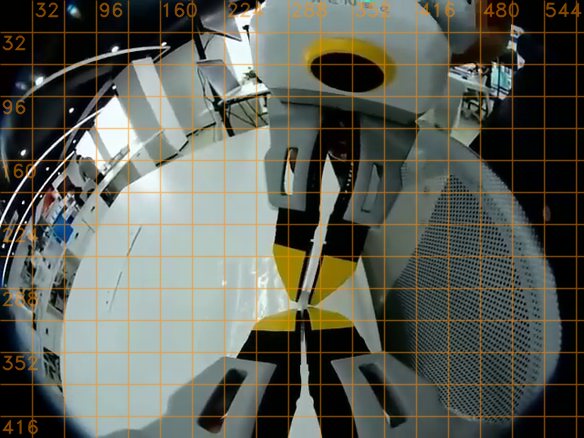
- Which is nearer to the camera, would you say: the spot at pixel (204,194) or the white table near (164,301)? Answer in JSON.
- {"answer": "white table near (164,301)"}
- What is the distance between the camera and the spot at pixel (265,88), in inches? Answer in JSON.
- {"answer_in": 28.1}
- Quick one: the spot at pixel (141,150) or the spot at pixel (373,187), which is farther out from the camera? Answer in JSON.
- {"answer": "spot at pixel (141,150)"}
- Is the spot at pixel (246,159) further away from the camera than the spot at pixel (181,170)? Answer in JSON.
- {"answer": false}
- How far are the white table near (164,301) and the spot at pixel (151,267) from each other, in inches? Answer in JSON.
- {"answer_in": 4.3}
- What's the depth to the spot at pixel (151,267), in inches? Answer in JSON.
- {"answer_in": 12.8}
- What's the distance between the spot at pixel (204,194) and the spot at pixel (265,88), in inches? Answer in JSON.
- {"answer_in": 23.4}
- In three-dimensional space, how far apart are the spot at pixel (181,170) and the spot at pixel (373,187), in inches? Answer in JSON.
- {"answer_in": 29.7}
